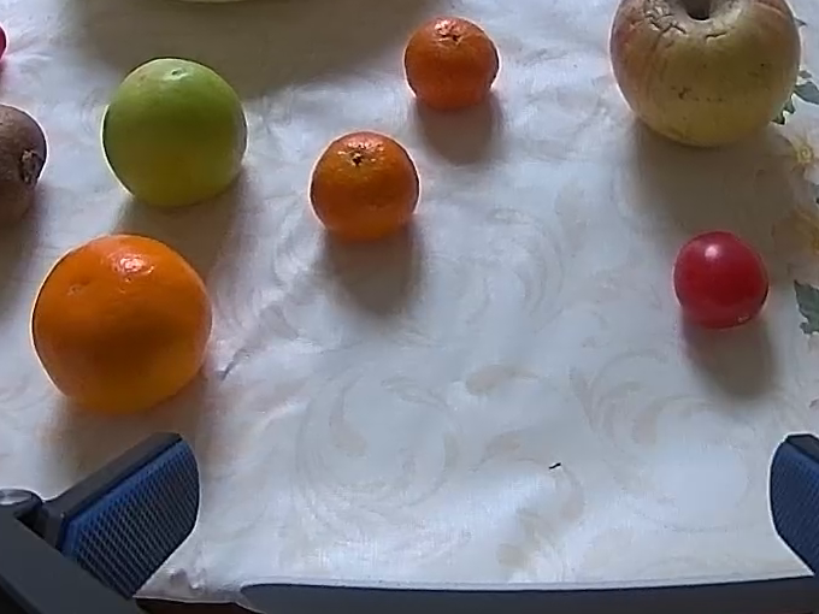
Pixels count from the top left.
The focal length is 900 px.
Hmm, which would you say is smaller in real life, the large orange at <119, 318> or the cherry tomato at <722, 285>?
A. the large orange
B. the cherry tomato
B
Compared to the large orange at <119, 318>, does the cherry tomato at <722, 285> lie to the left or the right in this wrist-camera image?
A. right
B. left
A
